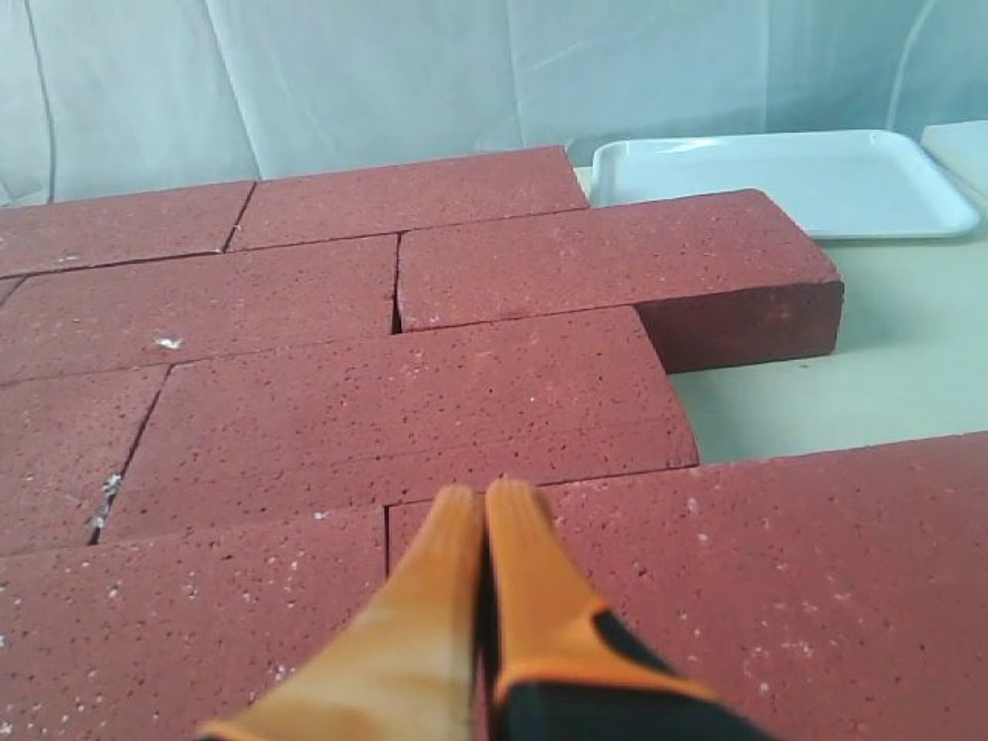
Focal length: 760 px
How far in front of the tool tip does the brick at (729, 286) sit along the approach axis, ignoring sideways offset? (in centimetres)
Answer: 28.0
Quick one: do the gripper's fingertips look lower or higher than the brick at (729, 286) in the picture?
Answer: Lower
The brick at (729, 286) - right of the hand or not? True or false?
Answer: True
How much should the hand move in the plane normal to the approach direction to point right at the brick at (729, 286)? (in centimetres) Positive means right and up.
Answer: [12.8, -4.2]
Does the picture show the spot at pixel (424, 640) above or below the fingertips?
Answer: Below
